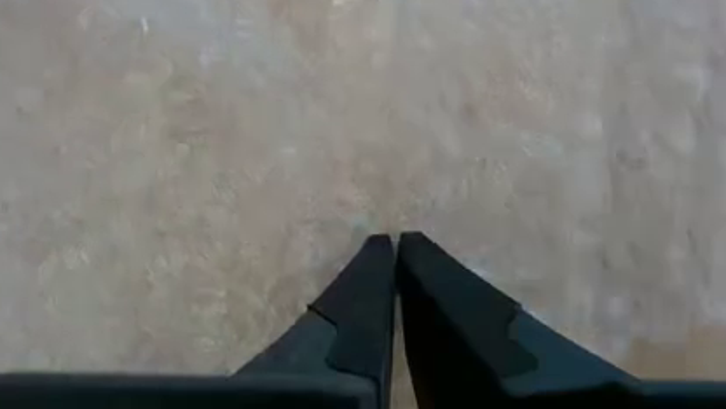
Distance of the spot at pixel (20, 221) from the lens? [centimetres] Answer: The depth is 11.5 centimetres.
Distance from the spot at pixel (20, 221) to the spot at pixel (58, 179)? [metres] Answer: I get 0.012 metres.
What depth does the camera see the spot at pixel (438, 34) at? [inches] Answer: 4.7 inches or so.
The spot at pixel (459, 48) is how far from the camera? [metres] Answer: Somewhere near 0.121 metres.
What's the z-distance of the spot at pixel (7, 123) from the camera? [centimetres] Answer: About 11.9 centimetres.
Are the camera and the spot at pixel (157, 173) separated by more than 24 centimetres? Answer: nope
